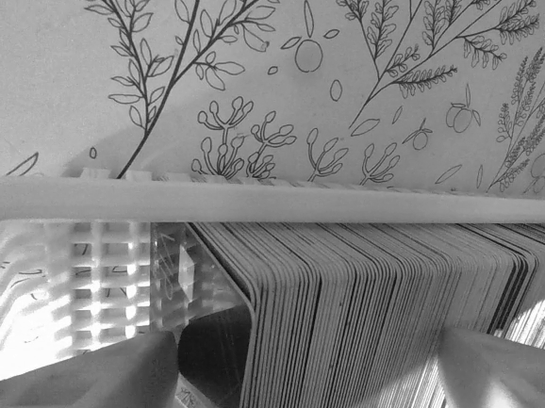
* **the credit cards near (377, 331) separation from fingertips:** 0.022 meters
